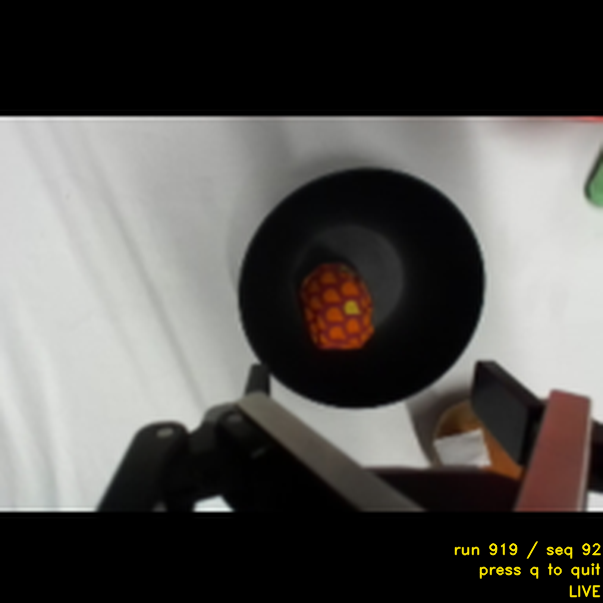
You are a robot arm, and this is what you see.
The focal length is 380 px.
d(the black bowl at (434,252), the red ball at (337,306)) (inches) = 3.5
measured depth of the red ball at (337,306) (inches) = 11.5
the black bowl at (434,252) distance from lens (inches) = 11.9
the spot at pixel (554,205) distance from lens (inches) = 12.9
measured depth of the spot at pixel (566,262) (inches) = 13.3
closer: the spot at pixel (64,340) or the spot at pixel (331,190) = spot at pixel (331,190)
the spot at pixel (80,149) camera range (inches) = 12.0
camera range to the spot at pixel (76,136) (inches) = 11.9
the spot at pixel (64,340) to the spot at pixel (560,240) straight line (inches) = 17.5
